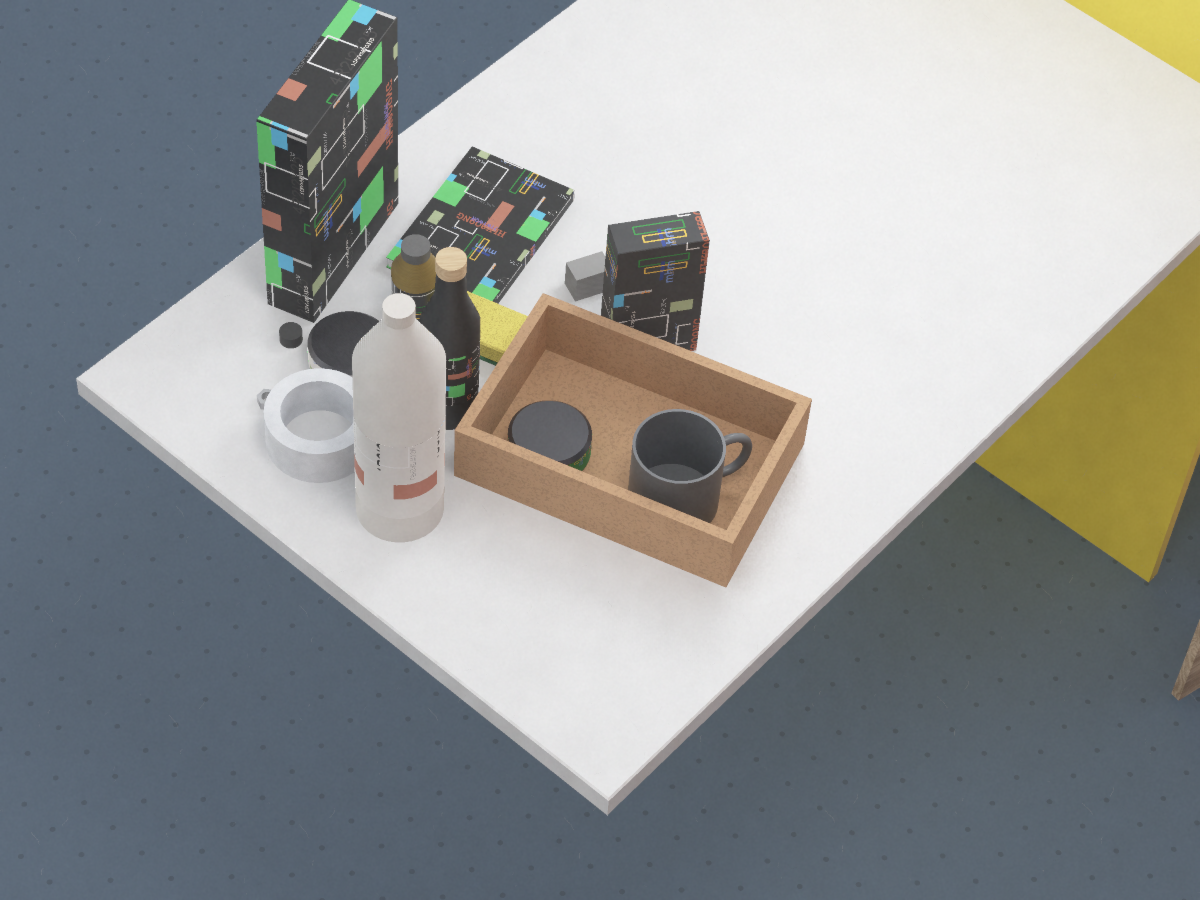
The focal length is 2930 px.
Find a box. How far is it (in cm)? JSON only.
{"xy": [657, 276], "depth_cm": 294.8}
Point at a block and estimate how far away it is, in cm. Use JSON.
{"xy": [585, 276], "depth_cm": 307.0}
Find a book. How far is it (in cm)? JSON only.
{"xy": [491, 219], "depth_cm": 313.5}
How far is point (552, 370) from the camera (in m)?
3.032
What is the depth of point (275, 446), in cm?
291.5
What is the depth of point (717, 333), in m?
3.077
